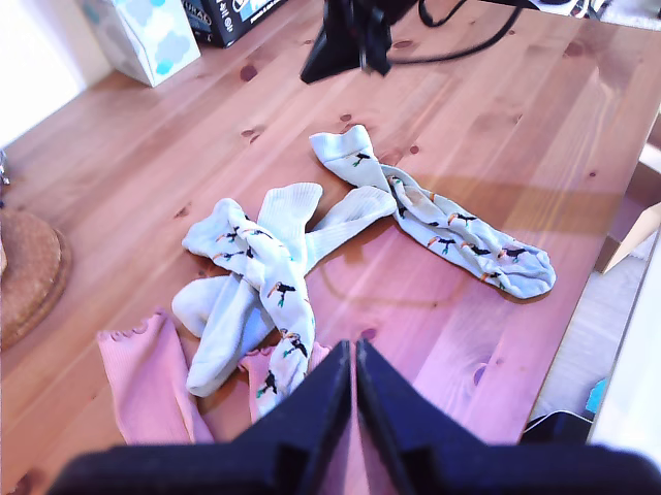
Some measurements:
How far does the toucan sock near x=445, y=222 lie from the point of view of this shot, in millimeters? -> 452
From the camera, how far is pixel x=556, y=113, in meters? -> 0.555
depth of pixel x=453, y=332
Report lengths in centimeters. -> 40.3
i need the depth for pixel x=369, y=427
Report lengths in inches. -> 4.0
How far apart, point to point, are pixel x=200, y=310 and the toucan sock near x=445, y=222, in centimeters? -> 24.3
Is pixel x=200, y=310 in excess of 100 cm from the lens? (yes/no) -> no
